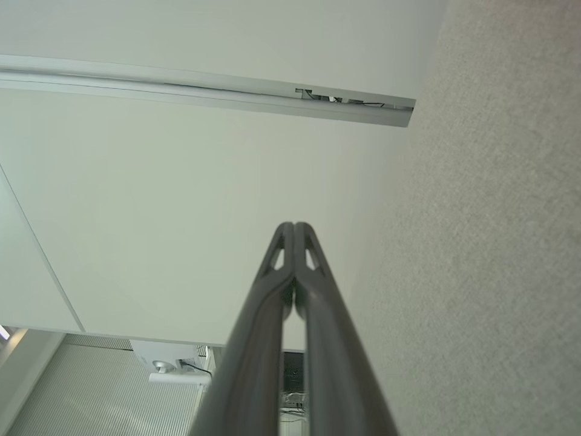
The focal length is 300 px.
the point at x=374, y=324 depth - 397 mm
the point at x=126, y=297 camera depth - 1077 mm
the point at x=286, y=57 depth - 595 mm
